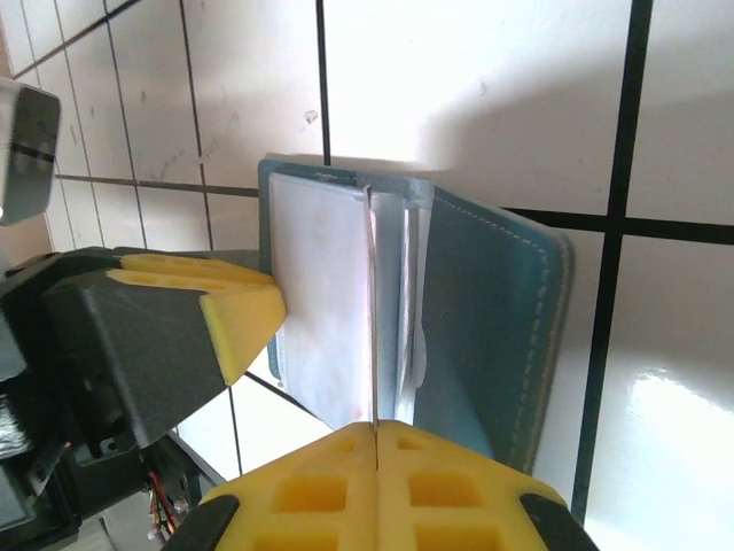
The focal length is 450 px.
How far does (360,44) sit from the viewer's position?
144mm

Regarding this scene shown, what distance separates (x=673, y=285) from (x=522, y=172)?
4.3 centimetres

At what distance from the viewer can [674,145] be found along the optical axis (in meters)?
0.092

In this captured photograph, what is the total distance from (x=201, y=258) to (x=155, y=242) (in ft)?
0.407

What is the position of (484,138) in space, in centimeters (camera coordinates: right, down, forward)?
(3.2, -3.8, 12.2)

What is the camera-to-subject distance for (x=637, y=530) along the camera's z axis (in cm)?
11.6

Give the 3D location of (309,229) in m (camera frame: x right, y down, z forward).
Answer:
(-0.021, -0.018, 0.162)

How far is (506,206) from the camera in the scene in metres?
0.122

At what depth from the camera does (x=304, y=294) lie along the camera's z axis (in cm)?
17.3

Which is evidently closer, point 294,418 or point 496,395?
point 496,395

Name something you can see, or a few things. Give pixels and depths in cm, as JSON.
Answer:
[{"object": "slate-blue soft bifold card holder", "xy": [487, 310], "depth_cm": 11.9}, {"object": "white tiled table", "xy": [482, 92], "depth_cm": 11.9}]

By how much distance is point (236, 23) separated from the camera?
0.187 m

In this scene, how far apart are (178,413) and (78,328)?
0.140 feet

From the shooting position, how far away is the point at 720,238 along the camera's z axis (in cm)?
9.1

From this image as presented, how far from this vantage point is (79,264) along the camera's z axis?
0.170 metres

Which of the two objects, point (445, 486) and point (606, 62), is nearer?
point (445, 486)

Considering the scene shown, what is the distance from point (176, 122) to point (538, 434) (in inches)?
9.08

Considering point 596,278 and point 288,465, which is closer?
point 288,465
